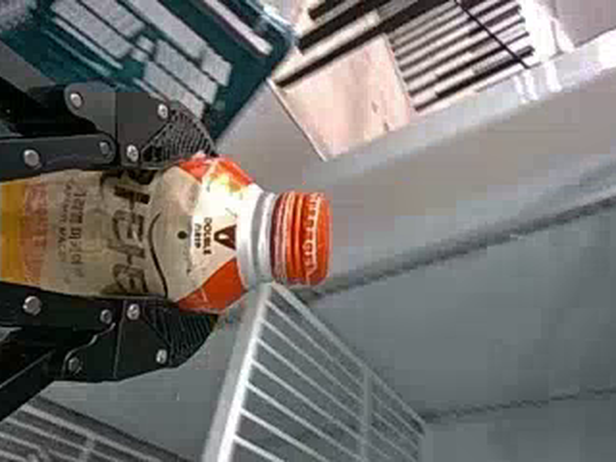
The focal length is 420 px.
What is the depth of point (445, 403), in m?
0.490
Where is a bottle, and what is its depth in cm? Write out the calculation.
Position in the image: (178, 233)
Edge pixels: (164, 172), (164, 297)
Apparent size = 297 - 172 = 125 px
Actual size ≈ 4.4 cm
Distance from the camera = focal length · actual size / apparent size = 420 · 4.4 / 125 = 14.8 cm
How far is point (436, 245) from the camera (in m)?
0.311
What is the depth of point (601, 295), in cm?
33.9
